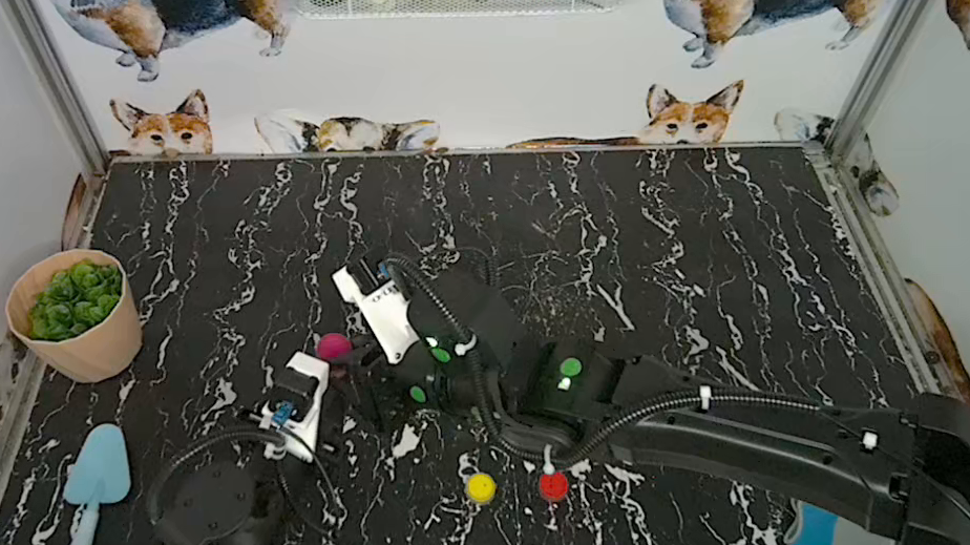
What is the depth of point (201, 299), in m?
1.07
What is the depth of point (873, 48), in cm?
114.3
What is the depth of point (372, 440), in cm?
93.7
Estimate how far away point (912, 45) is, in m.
1.10
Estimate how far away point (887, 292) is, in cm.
110.7
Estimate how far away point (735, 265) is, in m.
1.10
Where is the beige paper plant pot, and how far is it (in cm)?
(90, 354), 90.5 cm
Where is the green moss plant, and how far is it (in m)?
(79, 295), 0.927 m
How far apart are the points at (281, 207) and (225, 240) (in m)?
0.10
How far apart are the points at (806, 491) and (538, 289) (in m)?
0.61
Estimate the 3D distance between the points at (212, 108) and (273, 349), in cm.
43.1
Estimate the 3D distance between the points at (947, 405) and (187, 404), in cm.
80.4
